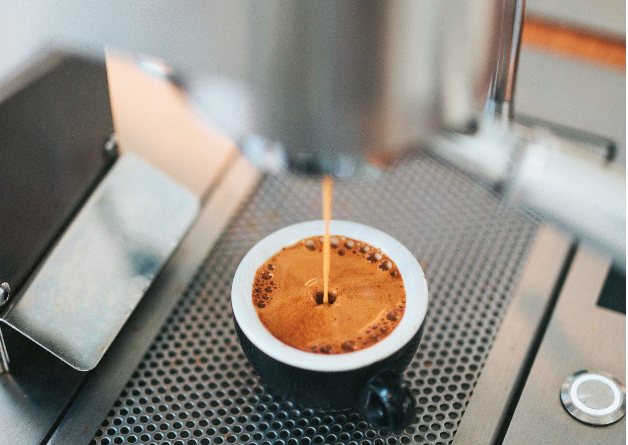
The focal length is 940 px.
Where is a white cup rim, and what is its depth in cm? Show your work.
Pixel: (316, 359)
Edges: (231, 298), (427, 297)
Span in pixels = √((427 − 231)² + (298 − 297)²) = 196 px
Actual span ≈ 6.6 cm
Distance = focal length × actual span / span in pixels = 940 × 6.6 / 196 = 31.7 cm
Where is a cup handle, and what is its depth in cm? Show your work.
Pixel: (386, 402)
Edges: (370, 379), (404, 427)
Span in pixels = √((404 − 370)² + (427 − 379)²) = 59 px
Actual span ≈ 1.9 cm
Distance = focal length × actual span / span in pixels = 940 × 1.9 / 59 = 30.3 cm
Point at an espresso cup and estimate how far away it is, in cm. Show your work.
Pixel: (346, 369)
Edges: (248, 252), (412, 414)
Span in pixels = √((412 − 248)² + (414 − 252)²) = 231 px
Actual span ≈ 7.5 cm
Distance = focal length × actual span / span in pixels = 940 × 7.5 / 231 = 30.5 cm
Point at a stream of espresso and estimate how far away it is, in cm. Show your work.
Pixel: (327, 236)
Edges: (326, 303), (327, 176)
Span in pixels = √((327 − 326)² + (303 − 176)²) = 127 px
Actual span ≈ 4.3 cm
Distance = focal length × actual span / span in pixels = 940 × 4.3 / 127 = 31.8 cm
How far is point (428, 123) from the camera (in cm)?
25.6
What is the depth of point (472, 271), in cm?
37.8
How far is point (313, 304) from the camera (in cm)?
32.4
